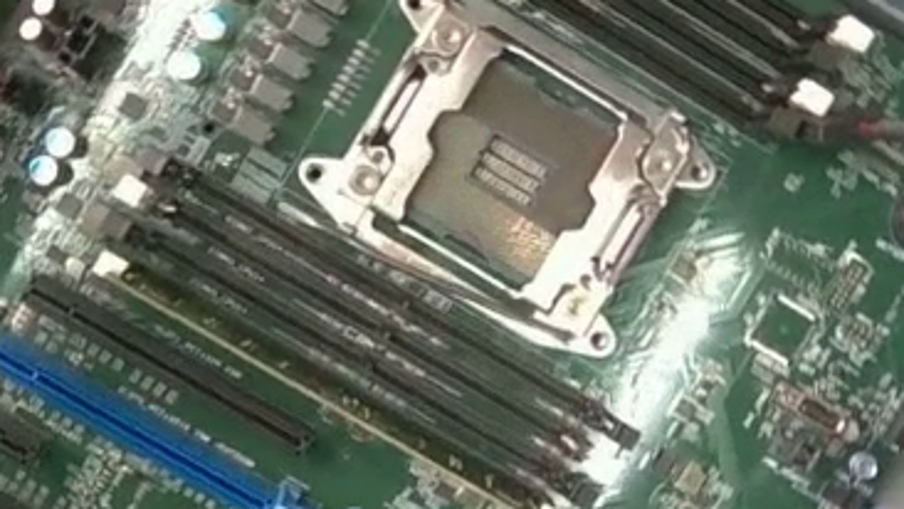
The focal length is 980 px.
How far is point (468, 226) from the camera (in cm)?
27.7
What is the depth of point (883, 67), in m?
0.281
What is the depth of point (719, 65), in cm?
27.4
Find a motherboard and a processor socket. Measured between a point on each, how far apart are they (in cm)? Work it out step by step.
Motherboard: pixel (391, 189), depth ~ 27.3 cm
Processor socket: pixel (512, 171), depth ~ 27.8 cm
Offset in the image plane ~ 3.5 cm
Depth offset = 27.8 - 27.3 = 0.5 cm
Total distance = sqrt(offset in the image plane**2 + depth offset**2) = sqrt(3.5**2 + 0.5**2) = 3.5 cm
